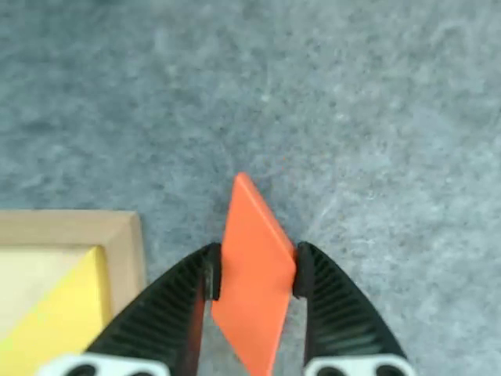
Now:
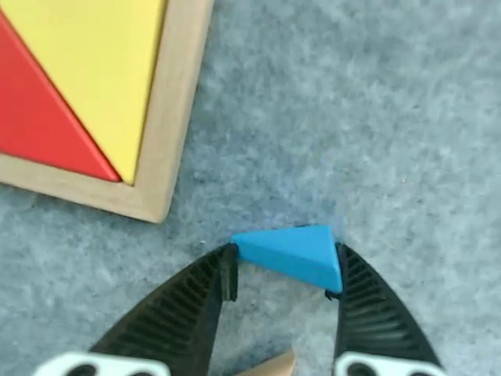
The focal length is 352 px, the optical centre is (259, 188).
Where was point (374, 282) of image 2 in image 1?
on the gripper
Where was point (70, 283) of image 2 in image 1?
out of view
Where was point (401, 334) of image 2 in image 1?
on the gripper
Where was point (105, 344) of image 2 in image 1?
on the gripper
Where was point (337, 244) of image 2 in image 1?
on the gripper
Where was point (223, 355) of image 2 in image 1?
out of view
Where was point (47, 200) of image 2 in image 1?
out of view
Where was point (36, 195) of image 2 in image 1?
out of view
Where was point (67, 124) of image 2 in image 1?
out of view
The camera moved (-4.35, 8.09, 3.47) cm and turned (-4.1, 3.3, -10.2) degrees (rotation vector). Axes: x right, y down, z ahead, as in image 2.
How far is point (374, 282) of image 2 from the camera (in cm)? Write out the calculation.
Same point in image 1: it moves with the camera, so can't triangulate
Depth ≈ 9.9 cm
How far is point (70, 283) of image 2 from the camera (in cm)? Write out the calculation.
Same point in image 1: out of view, so can't triangulate
Depth ≈ 12.4 cm
